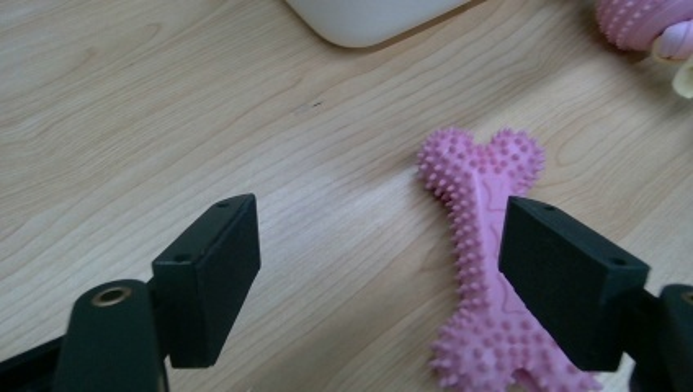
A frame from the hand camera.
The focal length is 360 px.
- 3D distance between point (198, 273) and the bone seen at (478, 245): 4.4 inches
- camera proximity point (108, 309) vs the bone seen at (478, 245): point (108, 309)
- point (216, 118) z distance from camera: 7.8 inches
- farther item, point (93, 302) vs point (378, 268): point (378, 268)
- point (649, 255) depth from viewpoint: 6.6 inches
